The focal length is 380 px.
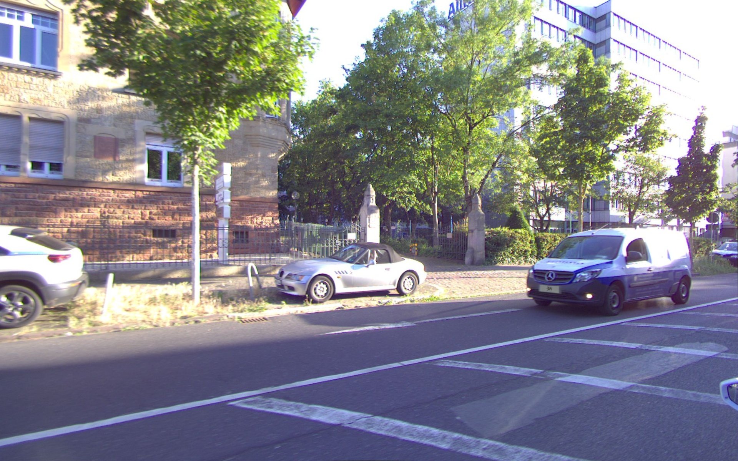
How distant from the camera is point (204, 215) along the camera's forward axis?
50.1 feet

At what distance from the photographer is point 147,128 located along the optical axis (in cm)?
1447

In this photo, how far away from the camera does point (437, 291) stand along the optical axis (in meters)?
10.4

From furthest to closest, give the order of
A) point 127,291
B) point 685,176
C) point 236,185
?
point 685,176 > point 236,185 > point 127,291

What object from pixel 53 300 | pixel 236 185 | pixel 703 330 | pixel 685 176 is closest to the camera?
pixel 703 330

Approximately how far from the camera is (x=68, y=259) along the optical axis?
6.75m

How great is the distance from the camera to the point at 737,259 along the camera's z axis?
22.5 m

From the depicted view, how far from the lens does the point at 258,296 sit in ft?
27.1

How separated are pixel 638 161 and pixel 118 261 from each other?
148 ft

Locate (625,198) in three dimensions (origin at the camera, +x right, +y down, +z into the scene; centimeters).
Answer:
(2603, -339, 3876)

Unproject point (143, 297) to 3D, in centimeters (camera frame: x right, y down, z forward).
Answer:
(-455, 124, 753)

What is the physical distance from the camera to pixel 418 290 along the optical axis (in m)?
10.1

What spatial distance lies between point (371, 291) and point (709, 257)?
21901 mm

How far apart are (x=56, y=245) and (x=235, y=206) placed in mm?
11592

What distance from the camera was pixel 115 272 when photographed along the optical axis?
1056 cm

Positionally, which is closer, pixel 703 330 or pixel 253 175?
pixel 703 330

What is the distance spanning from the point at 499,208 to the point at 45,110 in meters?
41.0

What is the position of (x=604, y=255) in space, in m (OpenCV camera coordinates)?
(5.03, 0.46, 8.18)

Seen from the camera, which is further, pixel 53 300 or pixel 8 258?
pixel 53 300

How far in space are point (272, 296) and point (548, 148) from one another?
41.5ft

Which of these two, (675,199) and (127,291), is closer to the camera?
(127,291)

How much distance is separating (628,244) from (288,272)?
7540mm

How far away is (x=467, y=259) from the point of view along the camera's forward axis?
17.7 metres
